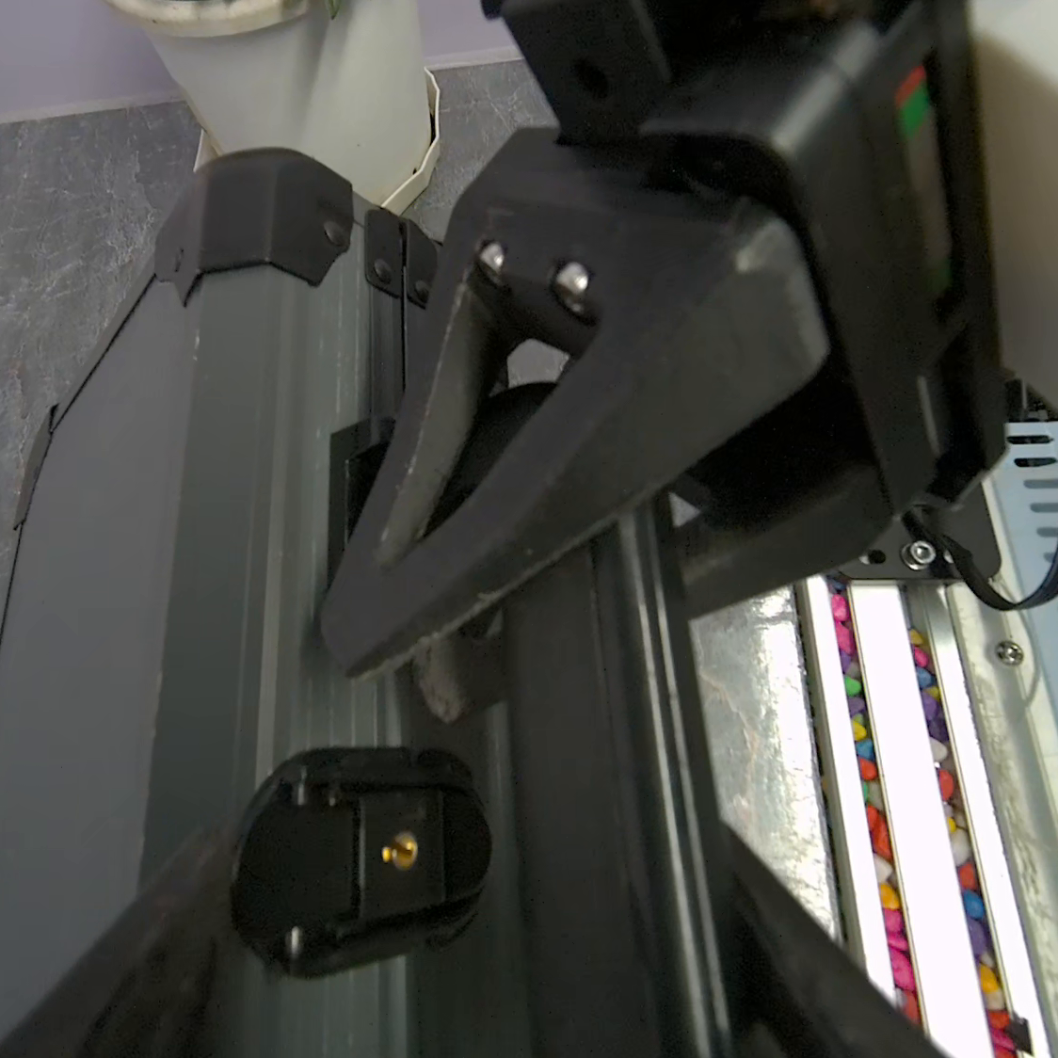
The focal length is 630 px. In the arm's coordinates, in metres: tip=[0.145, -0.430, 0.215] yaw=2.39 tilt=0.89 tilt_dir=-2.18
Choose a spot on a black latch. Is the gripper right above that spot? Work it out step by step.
Black latch: pixel (361, 860)
Spot straight below the gripper: (527, 818)
Gap right in the picture ≈ -0.013 m
Gap up in the picture ≈ 0.000 m
Picture right, in the arm's axes = (cos(yaw), sin(yaw)) = (cos(2.39), sin(2.39)) = (-0.731, 0.683)
Picture up, in the arm's axes = (-sin(yaw), cos(yaw)) = (-0.683, -0.731)
Move = gap right × picture right + gap up × picture up = -0.013 × (-0.731, 0.683) + 0.000 × (-0.683, -0.731) = (0.010, -0.009) m
Goal = tip + move = (0.145, -0.430) + (0.010, -0.009) = (0.155, -0.439) m
Length of the move = √(0.010² + (-0.009)²) = 0.013 m
Lined up (within 0.02 m)? 0.013 < 0.02, so yes
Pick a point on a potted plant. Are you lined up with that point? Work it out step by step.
Potted plant: pixel (299, 76)
Spot straight below the gripper: (527, 818)
Gap right in the picture ≈ -0.086 m
Gap up in the picture ≈ 0.303 m
Picture right, in the arm's axes = (cos(yaw), sin(yaw)) = (cos(2.39), sin(2.39)) = (-0.731, 0.683)
Picture up, in the arm's axes = (-sin(yaw), cos(yaw)) = (-0.683, -0.731)
Move = gap right × picture right + gap up × picture up = -0.086 × (-0.731, 0.683) + 0.303 × (-0.683, -0.731) = (-0.144, -0.280) m
Goal = tip + move = (0.145, -0.430) + (-0.144, -0.280) = (0.001, -0.710) m
Length of the move = √((-0.144)² + (-0.280)²) = 0.315 m
Lined up (within 0.02 m)? 0.315 ≥ 0.02, so no
